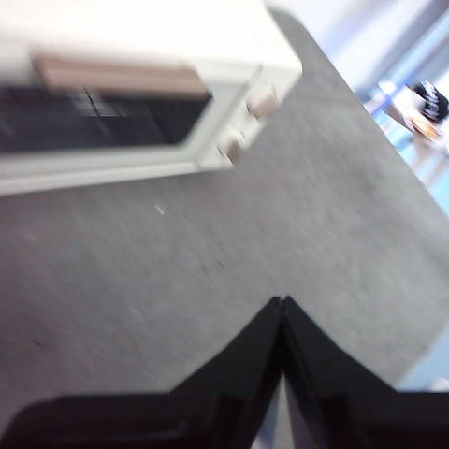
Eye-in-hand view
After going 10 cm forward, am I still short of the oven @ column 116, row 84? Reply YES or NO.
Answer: YES
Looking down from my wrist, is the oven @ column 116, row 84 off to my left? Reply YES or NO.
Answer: YES
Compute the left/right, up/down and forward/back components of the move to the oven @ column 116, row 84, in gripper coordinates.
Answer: left by 12.4 cm, up by 5.8 cm and forward by 23.0 cm
